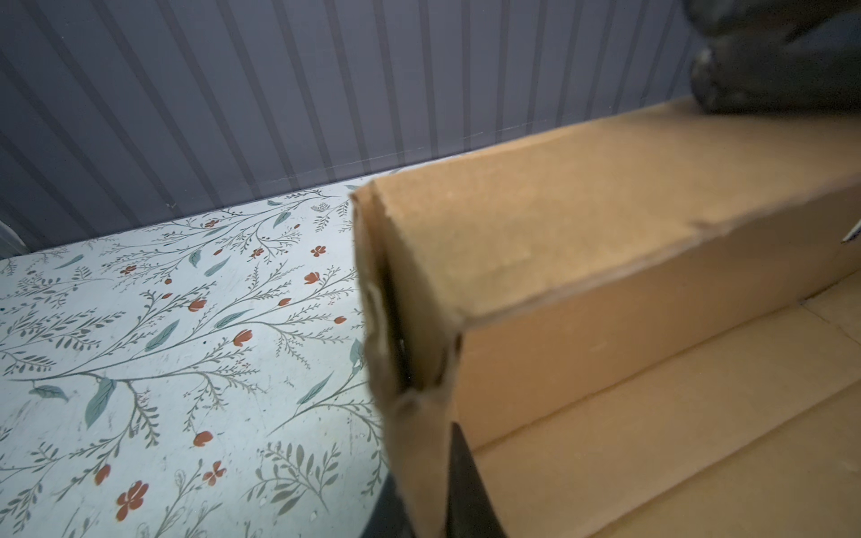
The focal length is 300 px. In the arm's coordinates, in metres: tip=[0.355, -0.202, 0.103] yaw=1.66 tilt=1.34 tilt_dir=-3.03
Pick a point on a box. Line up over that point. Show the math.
Box: pixel (557, 256)
Spot straight below the gripper: (446, 524)
Offset right in the image ≈ 0.027 m
Offset up in the image ≈ -0.002 m
Image right, in the arm's axes = (cos(yaw), sin(yaw)) = (cos(1.66), sin(1.66)) = (-0.089, 0.996)
Image up, in the arm's axes = (-sin(yaw), cos(yaw)) = (-0.996, -0.089)
Move = offset right × image right + offset up × image up = 0.027 × (-0.089, 0.996) + (-0.002) × (-0.996, -0.089) = (0.000, 0.027) m
Goal = tip + move = (0.355, -0.202) + (0.000, 0.027) = (0.355, -0.175) m
Length of the move = √(0.000² + 0.027²) = 0.027 m
Lined up before the move (within 0.02 m)? 0.027 ≥ 0.02, so no
